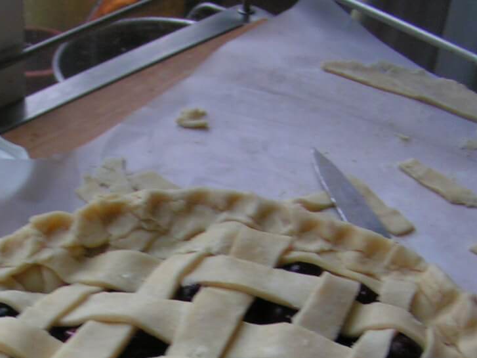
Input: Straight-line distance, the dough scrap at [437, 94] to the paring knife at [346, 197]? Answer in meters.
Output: 0.124 m.
